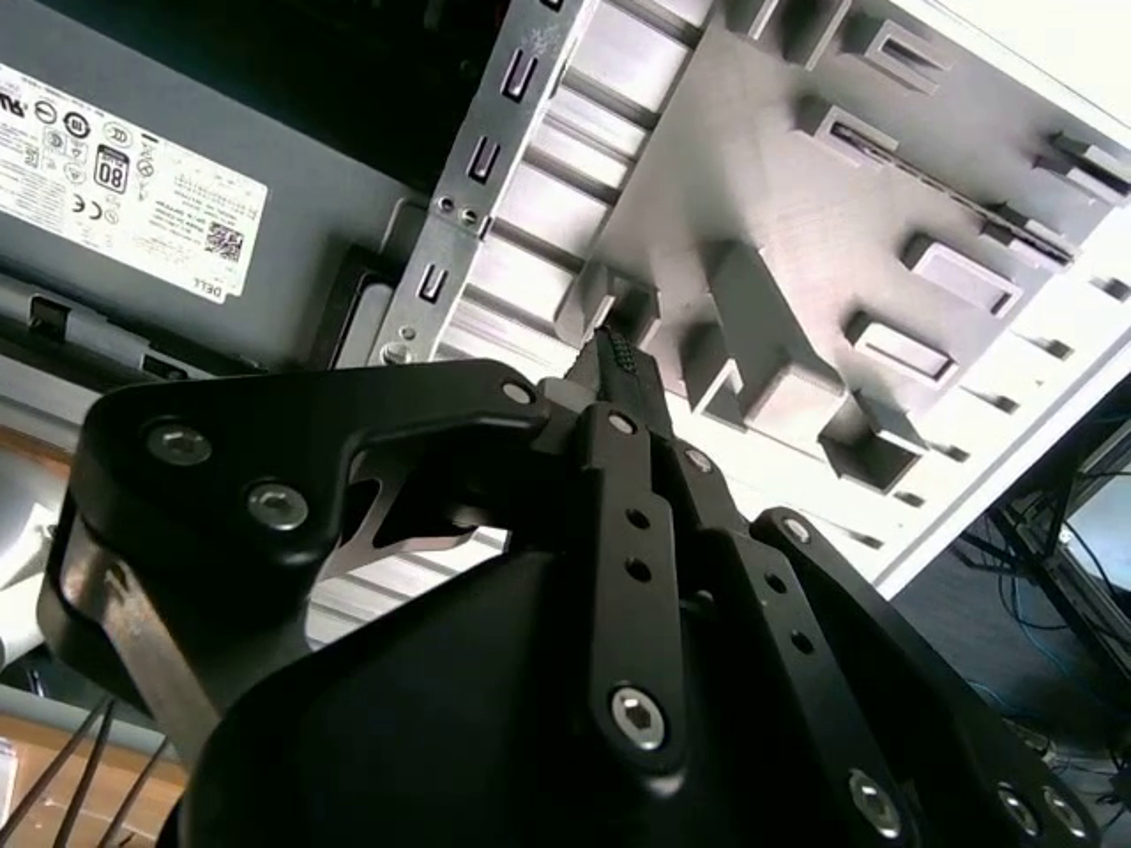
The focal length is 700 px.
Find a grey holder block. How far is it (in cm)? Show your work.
Pixel: (877, 460)
Edges: (842, 477), (902, 412)
Span in pixels = √((902 - 842)² + (477 - 412)²) = 88 px
Real span ≈ 5.0 cm
Depth = focal length × real span / span in pixels = 700 × 5.0 / 88 = 39.8 cm
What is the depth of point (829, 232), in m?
0.348
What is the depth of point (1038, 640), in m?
1.616
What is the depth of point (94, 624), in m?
0.083
